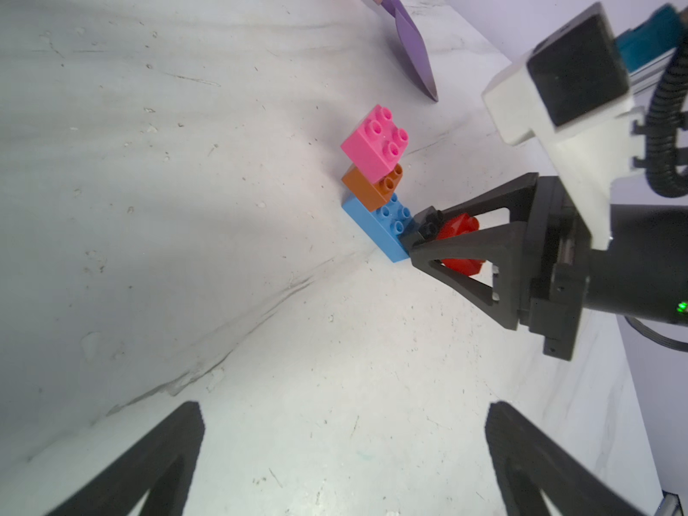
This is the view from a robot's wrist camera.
Operator: To point the jaws dead-on at the purple trowel at (416, 58), how much should they move horizontally and vertically in the gripper's own frame?
[A] left by 7 cm and up by 12 cm
[B] right by 7 cm and down by 12 cm
[C] right by 7 cm and up by 12 cm
[D] left by 7 cm and down by 12 cm
Robot: C
Operator: how much further does the gripper need to advance to be level with the purple trowel at (416, 58)
[A] 66 cm
[B] 28 cm
[C] 43 cm
[D] 102 cm
Robot: B
